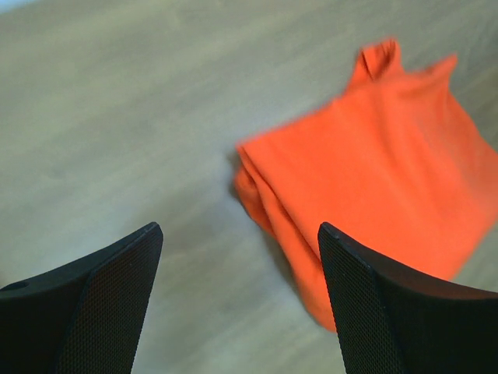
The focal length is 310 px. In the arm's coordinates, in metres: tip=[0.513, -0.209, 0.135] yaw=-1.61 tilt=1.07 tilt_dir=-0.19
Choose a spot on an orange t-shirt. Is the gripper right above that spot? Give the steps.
Orange t-shirt: at (373, 195)
Spot straight below the gripper: (208, 235)
Error right in the picture: about 0.142 m
Error up in the picture: about 0.036 m
Picture right, in the arm's axes = (cos(yaw), sin(yaw)) = (cos(-1.61), sin(-1.61)) = (-0.039, -0.999)
Picture up, in the arm's axes = (-sin(yaw), cos(yaw)) = (0.999, -0.039)
Move = error right * picture right + error up * picture up = 0.142 * (-0.039, -0.999) + 0.036 * (0.999, -0.039) = (0.030, -0.143) m
Goal = tip + move = (0.513, -0.209) + (0.030, -0.143) = (0.543, -0.352) m
Distance to move = sqrt(0.030^2 + (-0.143)^2) = 0.146 m
Lined up (within 0.02 m)? 0.146 >= 0.02, so no
